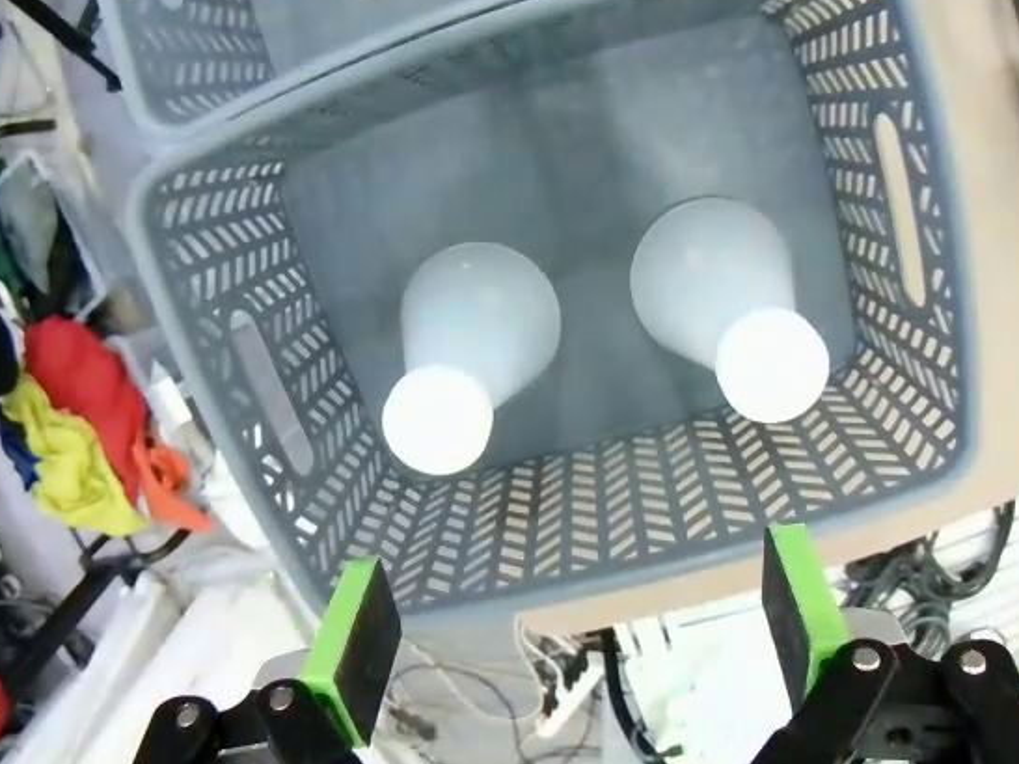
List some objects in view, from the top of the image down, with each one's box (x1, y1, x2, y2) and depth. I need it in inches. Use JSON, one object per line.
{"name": "white plastic bottle", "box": [630, 198, 829, 423], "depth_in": 10.4}
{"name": "white plastic bottle", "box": [382, 242, 561, 475], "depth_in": 11.0}
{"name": "red cloth", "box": [24, 317, 147, 503], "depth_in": 47.1}
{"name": "yellow cloth", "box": [2, 373, 147, 537], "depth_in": 47.0}
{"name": "black cable", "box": [844, 501, 1015, 658], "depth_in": 20.6}

